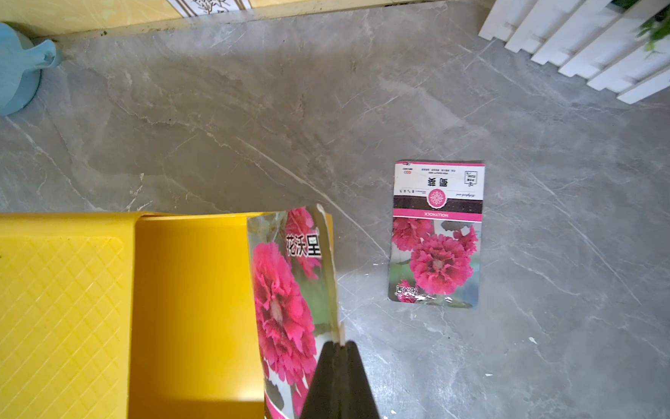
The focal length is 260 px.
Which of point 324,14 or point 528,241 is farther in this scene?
point 324,14

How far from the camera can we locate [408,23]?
36.1 centimetres

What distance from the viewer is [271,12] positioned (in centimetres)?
40.1

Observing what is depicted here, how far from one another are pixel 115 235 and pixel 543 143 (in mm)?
441

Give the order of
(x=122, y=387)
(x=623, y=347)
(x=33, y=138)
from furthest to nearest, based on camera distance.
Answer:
(x=33, y=138), (x=623, y=347), (x=122, y=387)

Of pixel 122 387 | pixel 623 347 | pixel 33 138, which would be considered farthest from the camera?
pixel 33 138

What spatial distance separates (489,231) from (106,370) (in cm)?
38.1

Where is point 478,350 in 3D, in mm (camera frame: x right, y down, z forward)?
(181, 167, 327)

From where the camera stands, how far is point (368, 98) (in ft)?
1.181

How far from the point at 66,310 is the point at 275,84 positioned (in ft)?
1.089

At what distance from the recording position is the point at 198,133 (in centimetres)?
38.9

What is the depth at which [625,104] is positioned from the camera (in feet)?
1.044

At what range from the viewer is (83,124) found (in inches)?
16.28

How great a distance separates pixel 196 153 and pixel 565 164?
505 mm

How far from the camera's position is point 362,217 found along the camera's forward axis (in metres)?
0.352

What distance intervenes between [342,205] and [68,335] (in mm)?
277

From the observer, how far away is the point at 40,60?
391 millimetres

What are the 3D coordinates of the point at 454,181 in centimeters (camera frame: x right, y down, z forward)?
(15.6, -3.4, 33.7)

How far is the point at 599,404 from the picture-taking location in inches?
12.11

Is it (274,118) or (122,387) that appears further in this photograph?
(274,118)

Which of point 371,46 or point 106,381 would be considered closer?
point 106,381

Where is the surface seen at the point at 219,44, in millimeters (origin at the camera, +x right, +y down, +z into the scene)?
(-179, -238, 393)

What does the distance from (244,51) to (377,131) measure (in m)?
0.235
